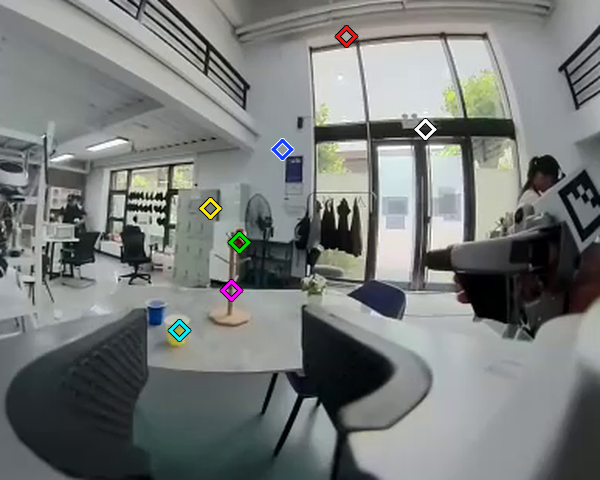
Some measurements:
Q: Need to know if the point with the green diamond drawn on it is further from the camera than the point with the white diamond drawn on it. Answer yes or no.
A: no
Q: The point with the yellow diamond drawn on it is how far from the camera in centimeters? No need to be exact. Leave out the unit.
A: 376
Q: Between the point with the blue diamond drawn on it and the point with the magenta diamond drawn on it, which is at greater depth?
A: point with the blue diamond drawn on it
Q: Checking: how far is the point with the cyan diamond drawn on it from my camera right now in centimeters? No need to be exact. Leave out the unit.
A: 60
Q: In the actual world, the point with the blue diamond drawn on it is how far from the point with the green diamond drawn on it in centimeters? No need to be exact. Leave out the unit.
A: 338
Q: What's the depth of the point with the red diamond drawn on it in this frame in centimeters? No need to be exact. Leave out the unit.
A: 354
